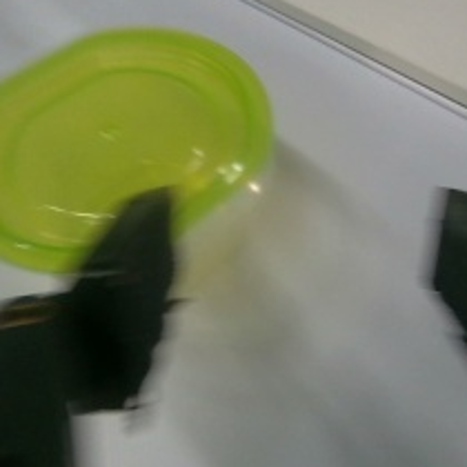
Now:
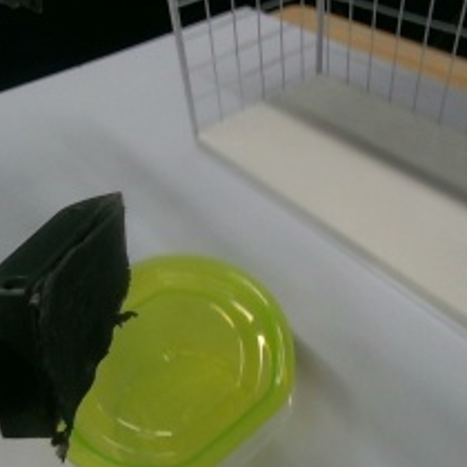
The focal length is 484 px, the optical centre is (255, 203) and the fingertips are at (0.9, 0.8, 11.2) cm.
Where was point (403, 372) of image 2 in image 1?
[419, 174]
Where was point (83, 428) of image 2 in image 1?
[0, 212]
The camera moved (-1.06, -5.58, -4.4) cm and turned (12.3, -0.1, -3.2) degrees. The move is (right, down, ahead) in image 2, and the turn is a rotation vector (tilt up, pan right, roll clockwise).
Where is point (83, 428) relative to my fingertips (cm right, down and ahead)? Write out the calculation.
Same point in image 1: (0, 212)
Lens distortion: small
With the camera's turn undone = (0, 212) rotated by (-12.3, 0.1, 3.2) degrees = (-8, 303)
Parallax in y = 303 - 428 = -125 px
Pixels from centre = 303 - 203 = 100 px
Depth = (focal length · move down - pixels from centre · move ahead) / parallax = (484 · (-5.58) - 100 · (-4.4)) / (-125) = (-2700.72 - (-440)) / (-125) = -2260.72 / (-125) = 18.1 cm
Right of the camera = (x - centre x) · depth / focal length = (83 - 255) · 18.1 / 484 = -6.4 cm
Down from the camera = (y - centre y) · depth / focal length = (428 - 203) · 18.1 / 484 = 8.4 cm
From the fingertips = (right, down, depth) - fingertips = (-6.4, 8.4, 18.1) - (0.9, 0.8, 11.2) = (-7.3, 7.6, 6.9) cm
Would closing now pinch that exact spot? no
